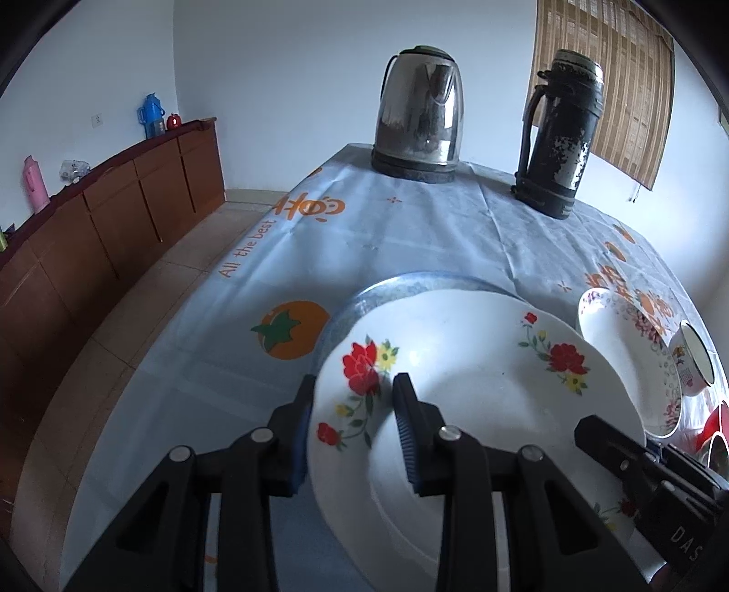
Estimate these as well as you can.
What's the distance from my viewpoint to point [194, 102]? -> That's 1469 mm.
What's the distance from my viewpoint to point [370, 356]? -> That's 125 mm.
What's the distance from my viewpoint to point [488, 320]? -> That's 156 mm.
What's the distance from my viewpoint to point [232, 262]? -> That's 247 mm.
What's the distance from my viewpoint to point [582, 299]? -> That's 197 mm.
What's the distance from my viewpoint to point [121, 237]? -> That's 1192 mm.
